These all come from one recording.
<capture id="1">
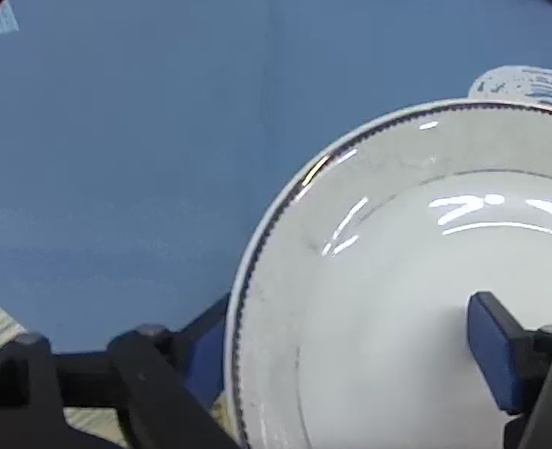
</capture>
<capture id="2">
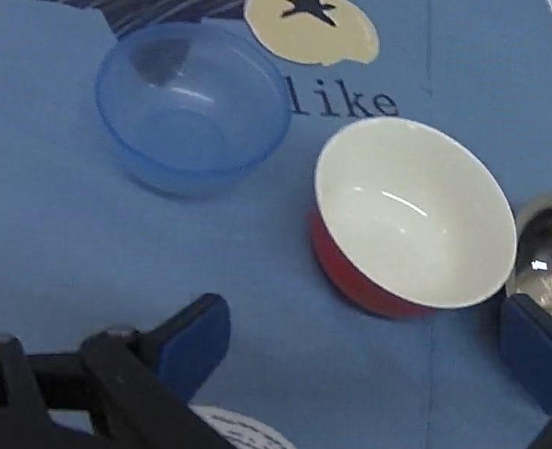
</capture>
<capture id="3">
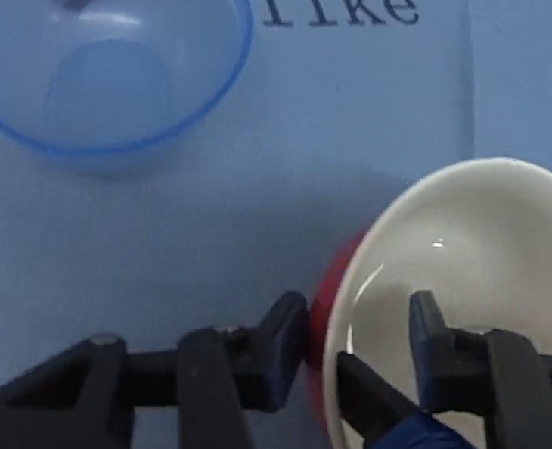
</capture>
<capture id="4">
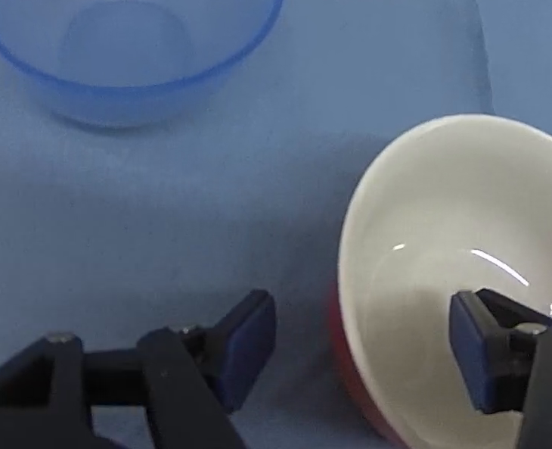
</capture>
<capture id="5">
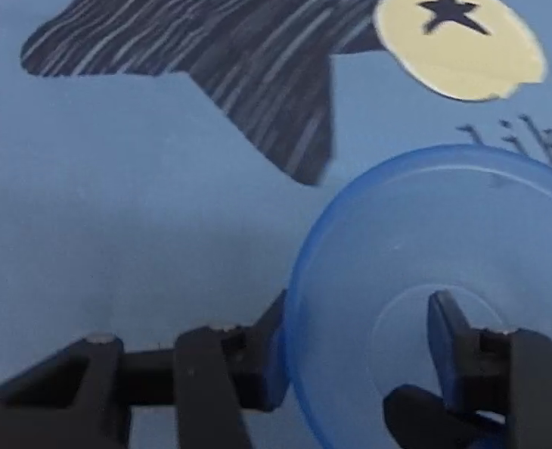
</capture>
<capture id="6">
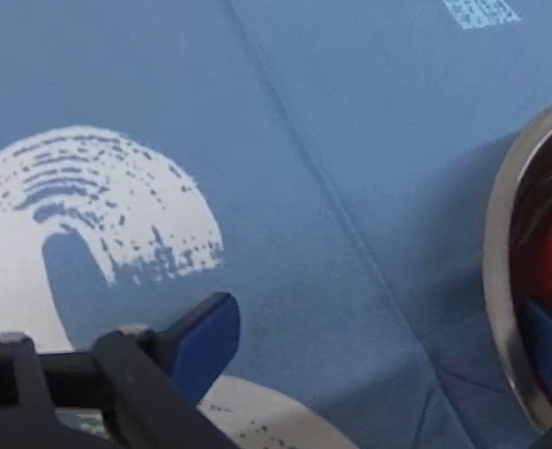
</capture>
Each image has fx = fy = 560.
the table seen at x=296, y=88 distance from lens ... 21cm
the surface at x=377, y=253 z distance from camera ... 19cm
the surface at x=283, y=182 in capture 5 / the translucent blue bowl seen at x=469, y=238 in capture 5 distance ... 9cm
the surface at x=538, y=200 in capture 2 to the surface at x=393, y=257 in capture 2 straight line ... 9cm
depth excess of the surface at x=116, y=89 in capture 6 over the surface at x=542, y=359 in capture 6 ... 9cm
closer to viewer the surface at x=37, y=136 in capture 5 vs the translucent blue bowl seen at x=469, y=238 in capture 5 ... The translucent blue bowl seen at x=469, y=238 in capture 5
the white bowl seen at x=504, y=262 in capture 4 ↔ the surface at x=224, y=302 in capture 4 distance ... 9cm
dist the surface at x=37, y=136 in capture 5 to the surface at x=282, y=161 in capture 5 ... 10cm
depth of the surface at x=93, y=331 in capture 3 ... 18cm
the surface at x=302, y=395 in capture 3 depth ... 18cm
